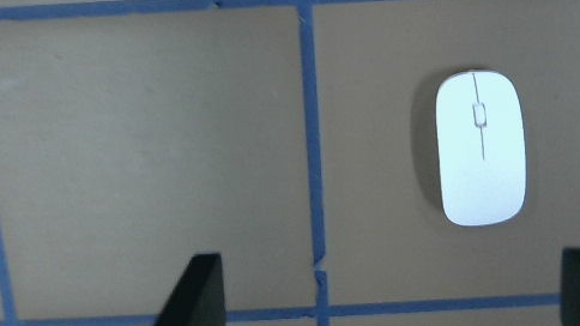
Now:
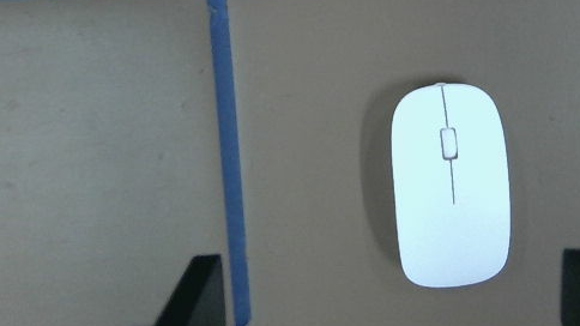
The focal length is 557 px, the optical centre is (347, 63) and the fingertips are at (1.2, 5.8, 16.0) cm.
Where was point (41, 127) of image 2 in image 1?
[170, 109]
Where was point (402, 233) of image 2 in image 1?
[443, 183]
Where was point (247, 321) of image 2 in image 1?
[322, 256]
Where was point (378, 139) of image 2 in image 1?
[425, 113]
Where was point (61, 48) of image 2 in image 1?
[188, 49]
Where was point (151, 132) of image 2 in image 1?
[252, 111]
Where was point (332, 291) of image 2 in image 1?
[388, 231]
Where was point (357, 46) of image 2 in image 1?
[409, 43]
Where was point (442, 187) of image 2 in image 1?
[474, 147]
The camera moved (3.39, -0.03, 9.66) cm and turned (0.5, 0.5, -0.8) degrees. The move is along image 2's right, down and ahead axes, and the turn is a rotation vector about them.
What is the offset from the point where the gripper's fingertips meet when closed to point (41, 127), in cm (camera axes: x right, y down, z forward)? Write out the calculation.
Match in image 1: (170, 109)
Lens distortion: small
With the camera's turn undone = (170, 109) rotated by (-0.5, -0.5, 0.8) degrees = (164, 112)
Shift in x = 164 − 41 = 123 px
Pixels from centre = 164 − 347 = -183 px
Depth = (focal length × move right − pixels from centre × move ahead) / shift = (557 × 3.39 − (-183) × 9.66) / 123 = (1888.23 − (-1767.78)) / 123 = 3656.01 / 123 = 29.7 cm
Right of the camera = (x − centre x) × depth / focal length = (41 − 347) × 29.7 / 557 = -16.3 cm
Down from the camera = (y − centre y) × depth / focal length = (127 − 63) × 29.7 / 557 = 3.4 cm
Offset = (right, down, depth) − fingertips = (-16.3, 3.4, 29.7) − (1.2, 5.8, 16.0) = (-17.5, -2.4, 13.7) cm
Between the fingers? no
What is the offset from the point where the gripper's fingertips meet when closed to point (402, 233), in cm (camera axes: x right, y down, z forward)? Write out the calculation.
Match in image 1: (443, 183)
Lens distortion: small
With the camera's turn undone = (443, 183) rotated by (-0.5, -0.5, 0.8) degrees = (436, 189)
Shift in y = 189 − 233 = -44 px
Pixels from centre = 189 − 63 = 126 px
Depth = (focal length × move down − pixels from centre × move ahead) / shift = (557 × (-0.03) − 126 × 9.66) / (-44) = (-16.71 − 1217.16) / (-44) = -1233.87 / (-44) = 28.0 cm
Right of the camera = (x − centre x) × depth / focal length = (402 − 347) × 28.0 / 557 = 2.8 cm
Down from the camera = (y − centre y) × depth / focal length = (233 − 63) × 28.0 / 557 = 8.5 cm
Offset = (right, down, depth) − fingertips = (2.8, 8.5, 28.0) − (1.2, 5.8, 16.0) = (1.6, 2.7, 12.0) cm
Between the fingers? no
